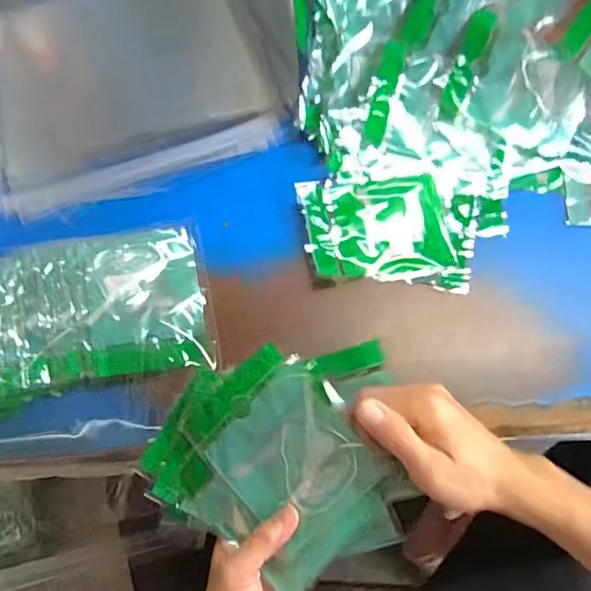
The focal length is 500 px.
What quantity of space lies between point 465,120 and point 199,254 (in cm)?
29.3

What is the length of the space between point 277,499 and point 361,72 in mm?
419

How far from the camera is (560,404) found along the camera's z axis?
412 mm

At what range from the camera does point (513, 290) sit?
0.455 m

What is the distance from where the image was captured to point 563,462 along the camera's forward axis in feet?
2.224

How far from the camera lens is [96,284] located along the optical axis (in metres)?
0.449

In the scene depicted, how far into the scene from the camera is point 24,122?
2.599 feet

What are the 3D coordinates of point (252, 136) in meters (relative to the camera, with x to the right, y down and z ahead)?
(-0.048, -0.172, 0.568)

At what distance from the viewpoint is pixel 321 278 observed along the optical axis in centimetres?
47.1

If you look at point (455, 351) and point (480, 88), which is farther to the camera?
point (480, 88)

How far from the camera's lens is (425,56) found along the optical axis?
0.527 m

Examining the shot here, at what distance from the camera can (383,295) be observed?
1.543 ft

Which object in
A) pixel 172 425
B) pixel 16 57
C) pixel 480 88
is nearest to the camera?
pixel 172 425

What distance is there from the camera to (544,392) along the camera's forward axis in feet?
1.362

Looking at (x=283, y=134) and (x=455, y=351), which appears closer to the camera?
(x=455, y=351)

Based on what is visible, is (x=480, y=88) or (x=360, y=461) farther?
(x=480, y=88)

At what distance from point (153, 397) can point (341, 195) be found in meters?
0.263

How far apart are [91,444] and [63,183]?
11.55 inches

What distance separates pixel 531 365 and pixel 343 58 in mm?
347

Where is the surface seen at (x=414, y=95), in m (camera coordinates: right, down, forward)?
(0.118, -0.196, 0.521)

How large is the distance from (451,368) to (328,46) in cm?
33.8

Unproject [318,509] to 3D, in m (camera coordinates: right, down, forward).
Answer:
(0.017, 0.159, 0.353)

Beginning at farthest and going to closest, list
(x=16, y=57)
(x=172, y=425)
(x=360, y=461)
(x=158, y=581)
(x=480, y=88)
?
(x=16, y=57) > (x=480, y=88) > (x=158, y=581) > (x=172, y=425) > (x=360, y=461)
